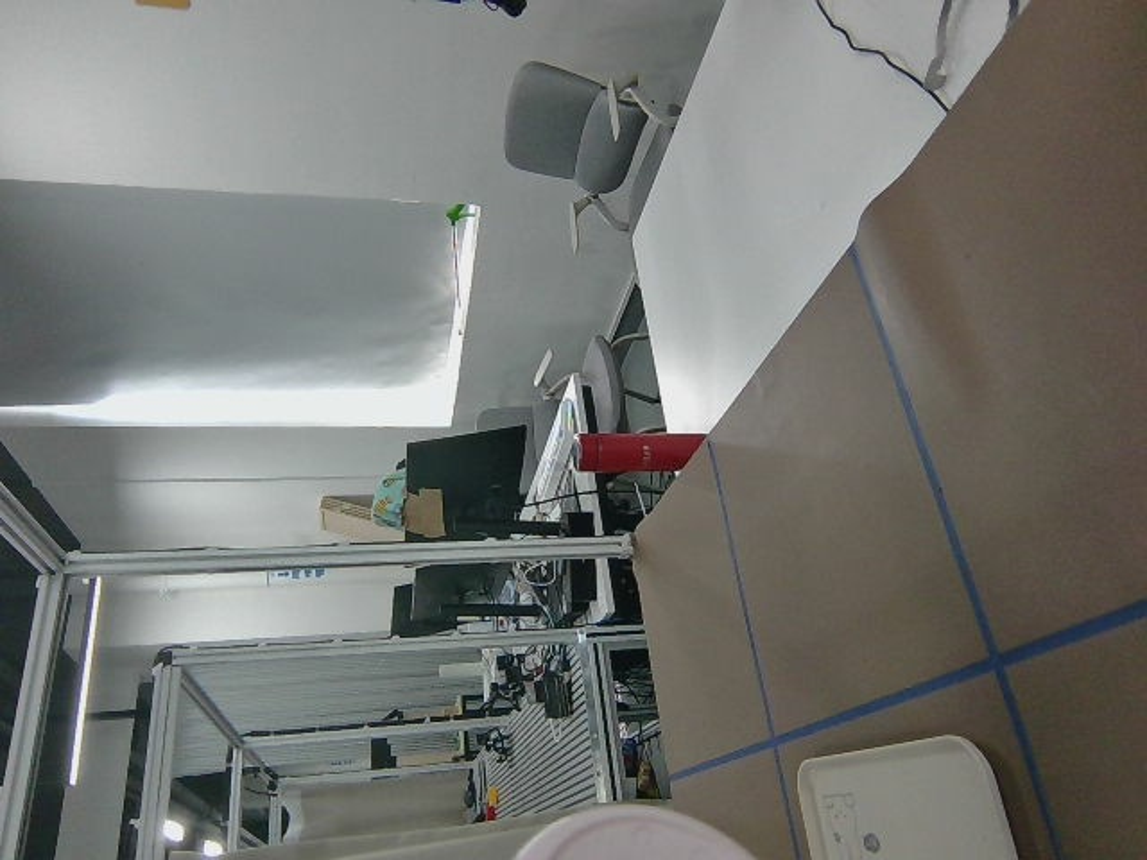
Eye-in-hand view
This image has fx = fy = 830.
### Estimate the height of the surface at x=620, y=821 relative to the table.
397 mm

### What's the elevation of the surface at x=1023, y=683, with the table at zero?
0 mm

